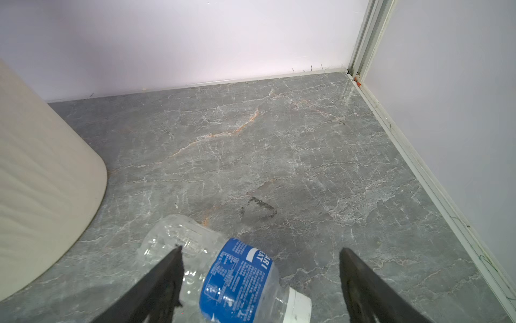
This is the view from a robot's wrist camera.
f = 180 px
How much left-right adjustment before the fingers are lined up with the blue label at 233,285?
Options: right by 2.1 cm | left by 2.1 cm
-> left by 2.1 cm
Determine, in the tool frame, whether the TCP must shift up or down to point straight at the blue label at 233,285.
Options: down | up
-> down
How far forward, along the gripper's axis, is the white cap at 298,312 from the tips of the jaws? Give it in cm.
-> 1.7 cm
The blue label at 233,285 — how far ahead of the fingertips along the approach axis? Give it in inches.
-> 1.0 in
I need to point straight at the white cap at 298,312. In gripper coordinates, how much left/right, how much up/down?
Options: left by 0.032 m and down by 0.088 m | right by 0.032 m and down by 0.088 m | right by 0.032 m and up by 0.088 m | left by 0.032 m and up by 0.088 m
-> right by 0.032 m and down by 0.088 m
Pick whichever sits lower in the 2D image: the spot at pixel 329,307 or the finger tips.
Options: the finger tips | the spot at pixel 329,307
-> the spot at pixel 329,307
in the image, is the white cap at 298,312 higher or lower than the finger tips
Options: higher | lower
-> lower
